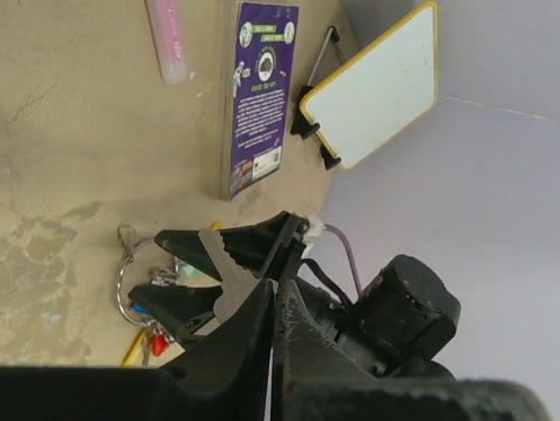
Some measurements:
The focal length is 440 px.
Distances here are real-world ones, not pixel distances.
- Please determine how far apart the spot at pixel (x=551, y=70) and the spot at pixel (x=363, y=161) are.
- About 35.4 centimeters
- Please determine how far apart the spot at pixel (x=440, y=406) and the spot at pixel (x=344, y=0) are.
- About 68.8 centimeters
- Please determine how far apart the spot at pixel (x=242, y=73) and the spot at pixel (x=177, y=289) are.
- About 21.3 centimeters
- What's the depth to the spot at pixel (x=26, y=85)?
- About 27.2 centimeters
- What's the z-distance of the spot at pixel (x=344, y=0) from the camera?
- About 63.4 centimeters
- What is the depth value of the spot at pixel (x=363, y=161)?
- About 86.5 centimeters
